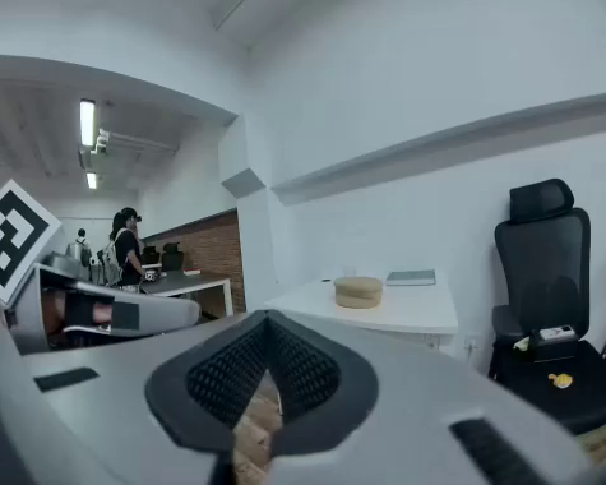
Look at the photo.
Input: Looking at this photo, would you say the spot at (360, 290) is nearer to the camera than the spot at pixel (339, 74)?
Output: yes
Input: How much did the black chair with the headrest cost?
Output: Can't tell from the photo
Input: Camera-to-spot at pixel (315, 271) range?
Output: Its depth is about 1.48 m.
Input: Give the depth of the spot at pixel (140, 143) relative to the camera.
Output: Approximately 2.28 m.
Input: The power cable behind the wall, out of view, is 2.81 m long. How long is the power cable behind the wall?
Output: 2.81 m
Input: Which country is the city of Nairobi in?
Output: Kenya
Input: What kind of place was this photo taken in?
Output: It was taken indoors, in a white-walled room that looks like an office or workspace.
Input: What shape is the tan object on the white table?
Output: Rounded, like a thick disc
